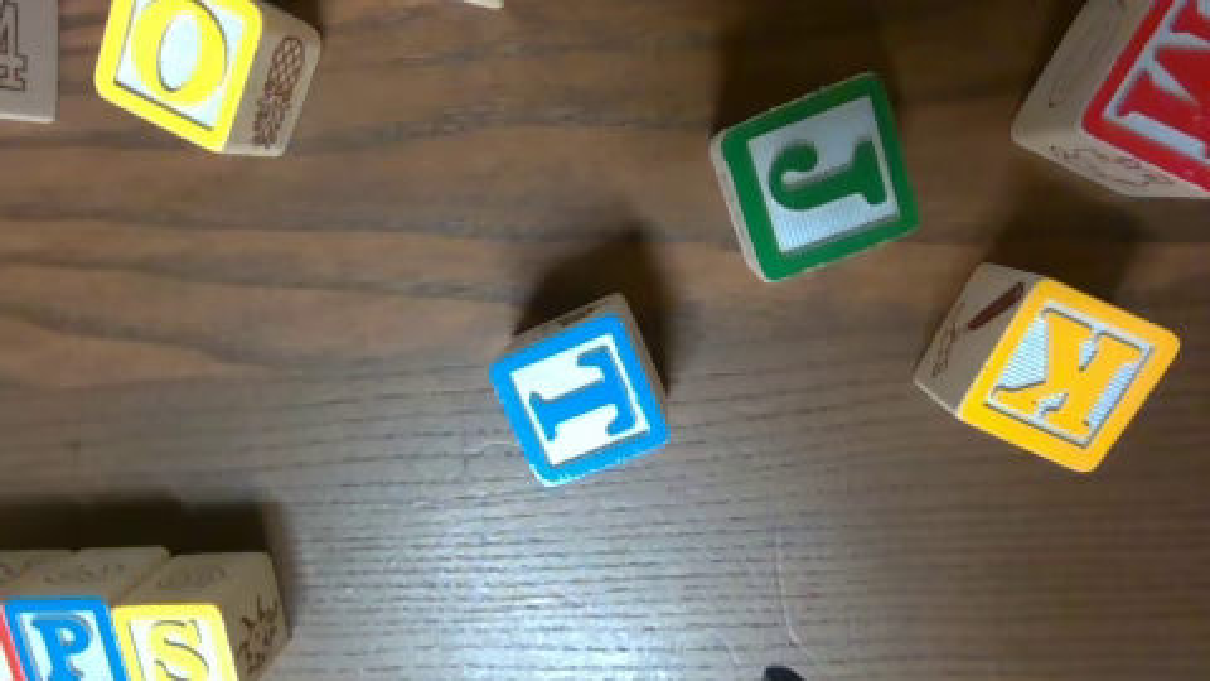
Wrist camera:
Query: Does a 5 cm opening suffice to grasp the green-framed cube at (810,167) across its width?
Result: yes
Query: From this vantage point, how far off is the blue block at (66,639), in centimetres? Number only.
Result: 20.7
